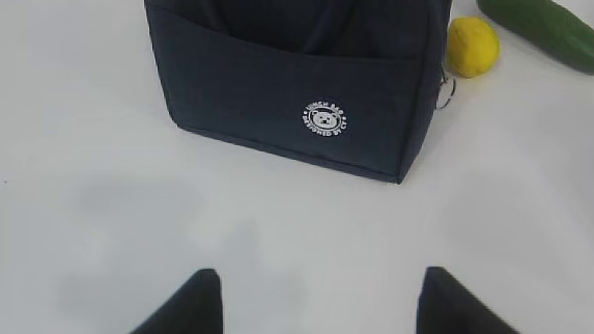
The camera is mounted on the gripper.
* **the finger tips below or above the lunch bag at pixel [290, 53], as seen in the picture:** below
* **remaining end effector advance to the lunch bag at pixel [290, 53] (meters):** 0.257
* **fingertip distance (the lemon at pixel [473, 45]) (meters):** 0.424
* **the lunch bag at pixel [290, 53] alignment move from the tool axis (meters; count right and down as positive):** (-0.017, -0.021)
